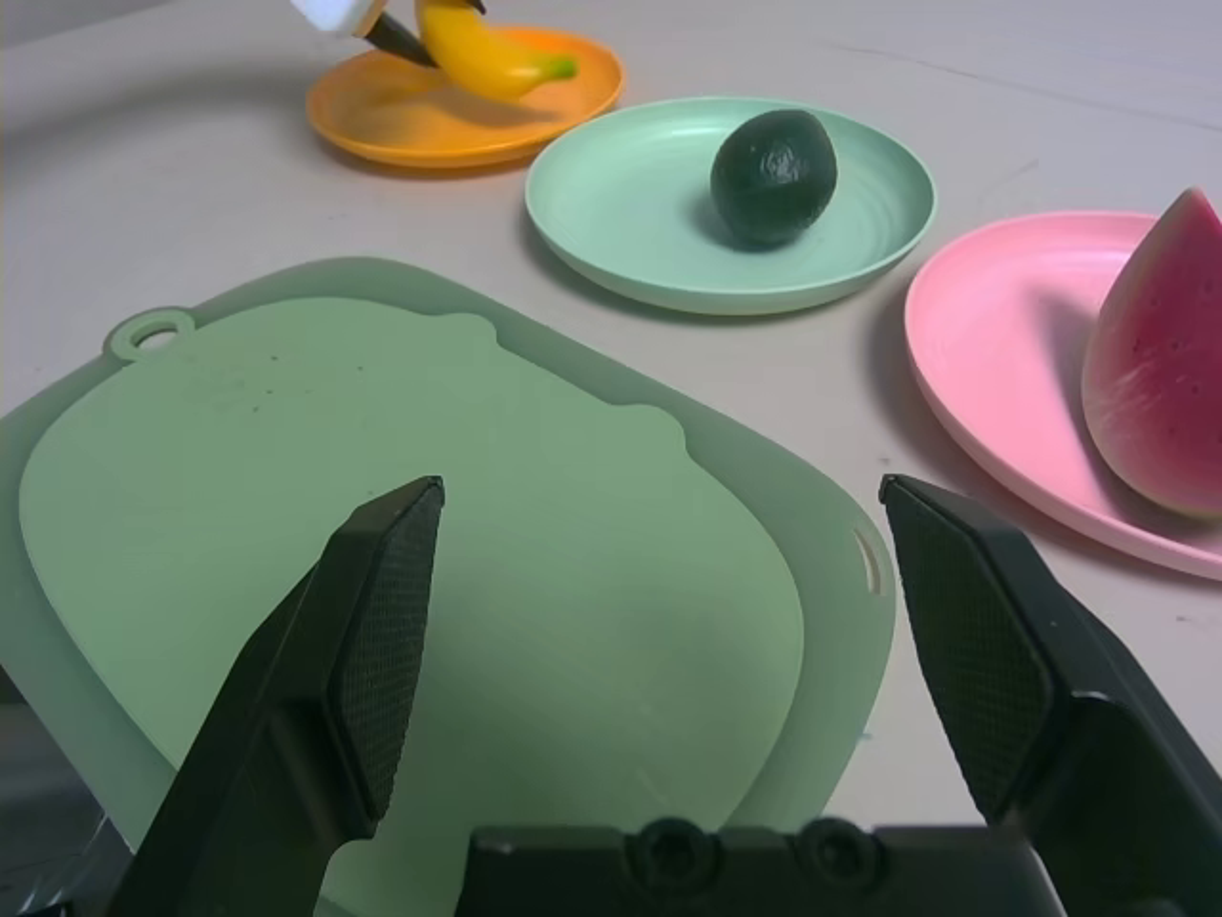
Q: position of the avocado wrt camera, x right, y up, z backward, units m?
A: [0.076, 0.127, -0.328]
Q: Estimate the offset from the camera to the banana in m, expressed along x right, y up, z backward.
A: [-0.065, 0.225, -0.424]
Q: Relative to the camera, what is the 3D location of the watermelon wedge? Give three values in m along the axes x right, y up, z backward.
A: [0.172, 0.025, -0.231]
